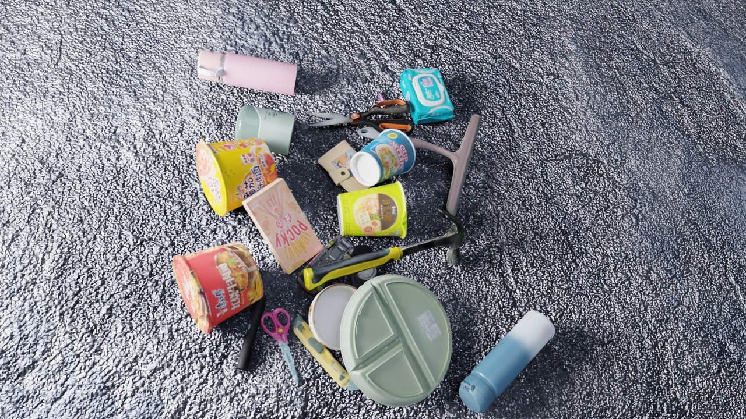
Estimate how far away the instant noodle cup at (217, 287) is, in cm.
89.7
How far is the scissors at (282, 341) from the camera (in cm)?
92.8
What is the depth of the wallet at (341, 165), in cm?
109.4
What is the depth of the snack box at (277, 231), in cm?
97.0
